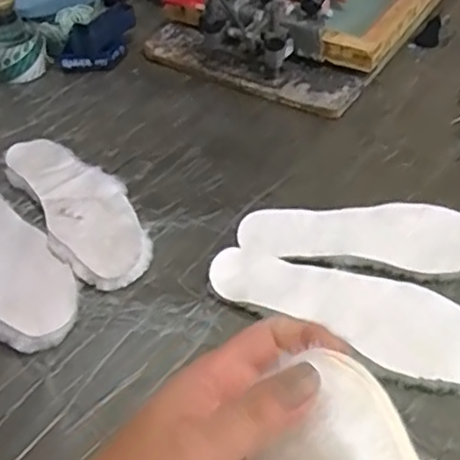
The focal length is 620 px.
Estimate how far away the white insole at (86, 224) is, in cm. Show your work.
Endpoints: (38, 138), (129, 285)
Physical size ~ 19.8 cm
Size in the image = sqrt((129 - 38)**2 + (285 - 138)**2) = 173 px
Depth = focal length * physical size / size in the image = 620 * 19.8 / 173 = 71.0 cm
